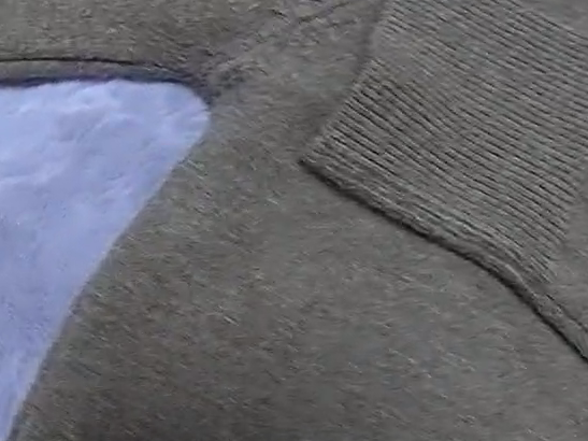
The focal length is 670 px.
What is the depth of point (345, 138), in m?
0.177
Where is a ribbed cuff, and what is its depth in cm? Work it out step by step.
Pixel: (465, 130)
Opposite edges: (368, 60), (586, 176)
Size in the image = sqrt((586 - 368)**2 + (176 - 60)**2) = 247 px
True size ~ 7.1 cm
Distance = focal length * true size / size in the image = 670 * 7.1 / 247 = 19.3 cm
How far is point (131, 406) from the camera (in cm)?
16.3
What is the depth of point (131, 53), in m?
0.172
